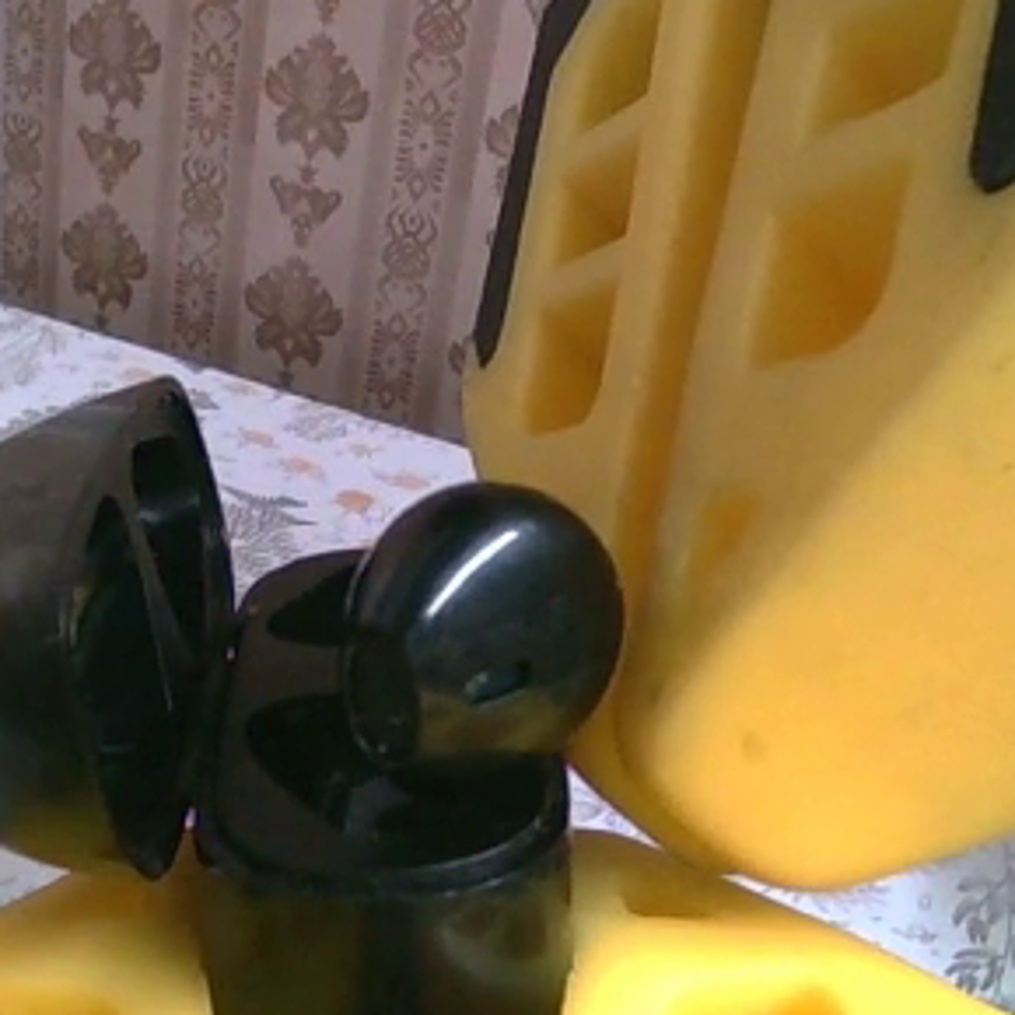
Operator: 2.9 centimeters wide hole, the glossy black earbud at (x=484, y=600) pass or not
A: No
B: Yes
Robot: B
